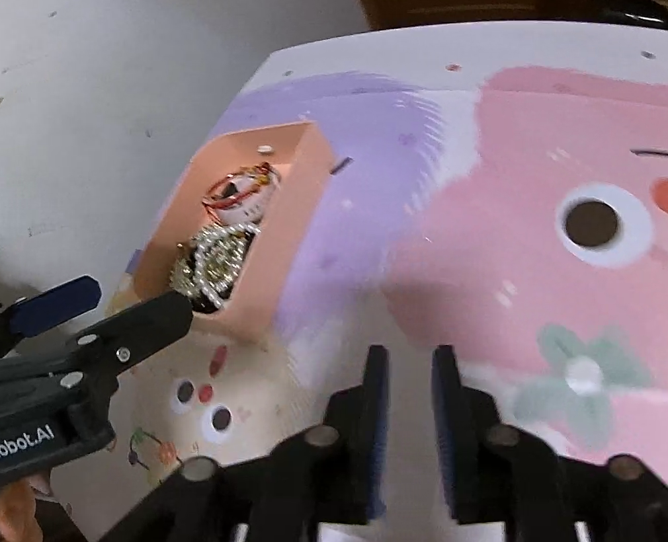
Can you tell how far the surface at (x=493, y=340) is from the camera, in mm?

218 mm

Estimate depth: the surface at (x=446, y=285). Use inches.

9.8 in

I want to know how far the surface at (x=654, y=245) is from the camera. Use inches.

7.8 in

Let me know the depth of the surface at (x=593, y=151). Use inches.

9.8 in

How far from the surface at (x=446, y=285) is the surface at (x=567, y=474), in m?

0.189 m

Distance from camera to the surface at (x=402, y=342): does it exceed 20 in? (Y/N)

N

